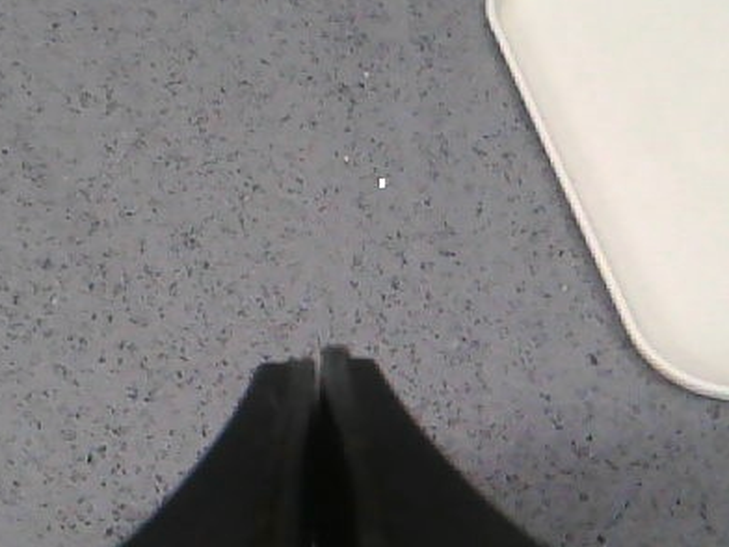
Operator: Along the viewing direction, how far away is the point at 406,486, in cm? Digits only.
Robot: 8.8
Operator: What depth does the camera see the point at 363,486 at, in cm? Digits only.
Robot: 8.7
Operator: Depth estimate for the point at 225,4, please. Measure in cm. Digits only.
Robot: 43.5
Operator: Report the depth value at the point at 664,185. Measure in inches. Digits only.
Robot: 13.9
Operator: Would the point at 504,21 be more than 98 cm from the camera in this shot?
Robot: No
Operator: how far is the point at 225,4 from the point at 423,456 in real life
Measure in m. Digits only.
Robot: 0.380
